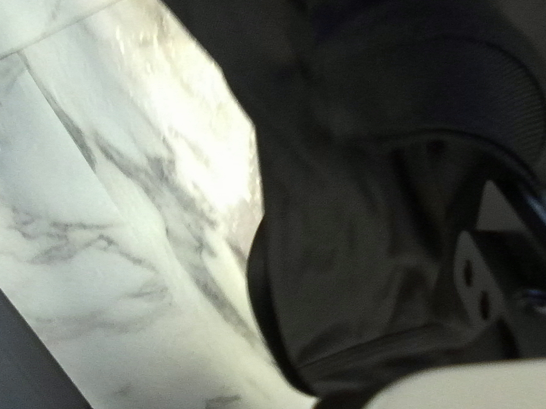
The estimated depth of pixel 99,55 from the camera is 31.8 cm.
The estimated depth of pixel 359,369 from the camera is 30.9 cm.
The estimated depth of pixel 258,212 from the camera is 33.8 cm.
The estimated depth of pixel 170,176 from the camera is 34.6 cm.
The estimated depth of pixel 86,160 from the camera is 36.1 cm.
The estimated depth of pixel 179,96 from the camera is 31.5 cm.
